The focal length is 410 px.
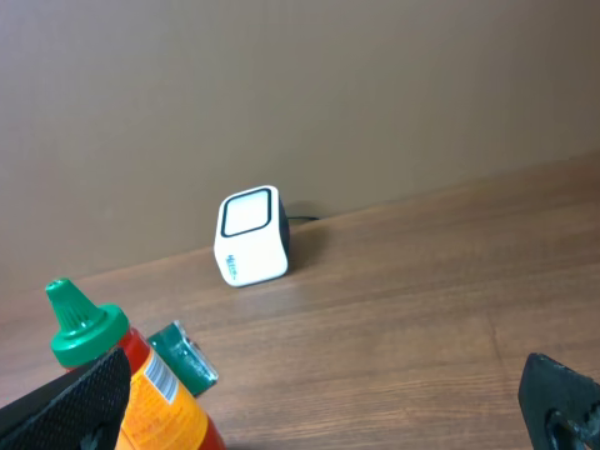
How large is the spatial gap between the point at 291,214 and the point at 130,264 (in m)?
0.312

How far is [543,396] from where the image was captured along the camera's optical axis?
82mm

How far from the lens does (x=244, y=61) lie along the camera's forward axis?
549 millimetres

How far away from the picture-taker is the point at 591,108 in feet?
1.678

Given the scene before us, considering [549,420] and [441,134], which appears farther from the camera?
[441,134]

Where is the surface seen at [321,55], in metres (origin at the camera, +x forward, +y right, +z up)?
(0.531, 0.029, 0.223)

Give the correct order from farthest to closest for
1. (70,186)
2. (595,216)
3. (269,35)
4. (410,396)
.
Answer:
(70,186) > (269,35) > (595,216) > (410,396)

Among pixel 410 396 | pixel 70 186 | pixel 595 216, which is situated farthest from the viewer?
pixel 70 186

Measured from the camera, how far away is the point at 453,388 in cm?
29.3

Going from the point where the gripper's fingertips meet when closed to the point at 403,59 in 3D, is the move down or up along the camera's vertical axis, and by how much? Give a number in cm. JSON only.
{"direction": "up", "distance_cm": 25.0}

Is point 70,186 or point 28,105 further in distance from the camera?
point 70,186

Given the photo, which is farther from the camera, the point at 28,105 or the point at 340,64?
the point at 28,105

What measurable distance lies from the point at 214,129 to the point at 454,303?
0.411 metres

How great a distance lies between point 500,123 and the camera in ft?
1.763

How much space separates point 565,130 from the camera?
52.9cm

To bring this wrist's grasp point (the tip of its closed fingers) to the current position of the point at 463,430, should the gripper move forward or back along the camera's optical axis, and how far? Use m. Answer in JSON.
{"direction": "forward", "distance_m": 0.167}

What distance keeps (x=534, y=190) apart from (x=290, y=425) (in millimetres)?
411

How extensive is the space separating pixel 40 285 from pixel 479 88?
0.824 m

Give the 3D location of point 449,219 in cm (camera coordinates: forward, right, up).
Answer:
(50.8, 19.2, 0.7)

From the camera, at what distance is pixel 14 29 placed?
22.52 inches

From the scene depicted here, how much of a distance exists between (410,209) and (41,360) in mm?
529

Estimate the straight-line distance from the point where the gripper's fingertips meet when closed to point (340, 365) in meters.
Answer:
0.275

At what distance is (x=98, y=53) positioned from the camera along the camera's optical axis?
571 millimetres

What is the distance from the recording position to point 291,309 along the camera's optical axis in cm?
45.2

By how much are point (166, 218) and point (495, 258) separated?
19.81 inches

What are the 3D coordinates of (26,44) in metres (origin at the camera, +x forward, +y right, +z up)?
(0.580, -0.377, 0.250)

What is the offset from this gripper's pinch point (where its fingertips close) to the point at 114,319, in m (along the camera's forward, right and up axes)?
(0.137, -0.109, -0.018)
